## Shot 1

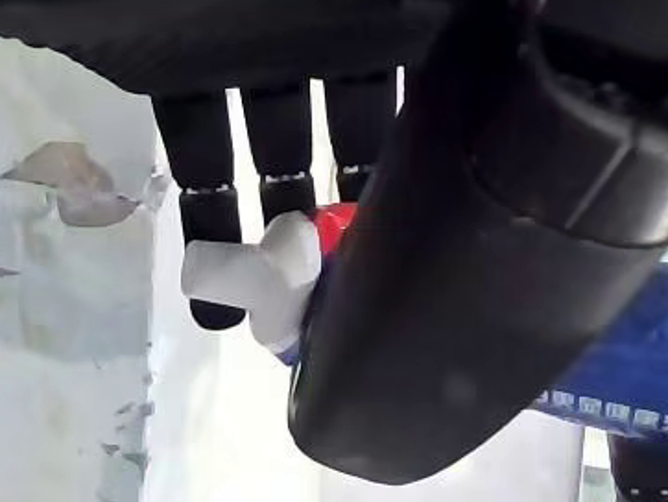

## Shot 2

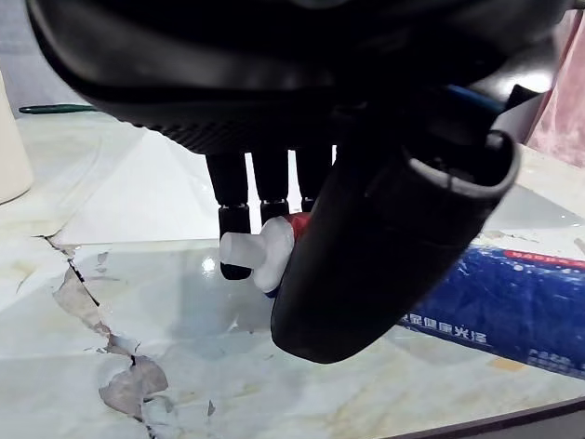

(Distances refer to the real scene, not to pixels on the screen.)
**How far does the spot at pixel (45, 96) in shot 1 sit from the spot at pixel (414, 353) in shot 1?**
roughly 18.3 cm

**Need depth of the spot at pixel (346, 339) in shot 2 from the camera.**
roughly 7.3 cm

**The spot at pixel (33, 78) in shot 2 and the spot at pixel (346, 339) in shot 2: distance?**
roughly 63.7 cm

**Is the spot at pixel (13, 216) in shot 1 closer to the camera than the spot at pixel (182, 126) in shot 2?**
no

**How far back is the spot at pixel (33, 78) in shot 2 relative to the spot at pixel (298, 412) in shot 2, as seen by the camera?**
roughly 30.1 cm

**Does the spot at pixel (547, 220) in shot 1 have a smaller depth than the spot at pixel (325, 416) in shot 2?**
yes

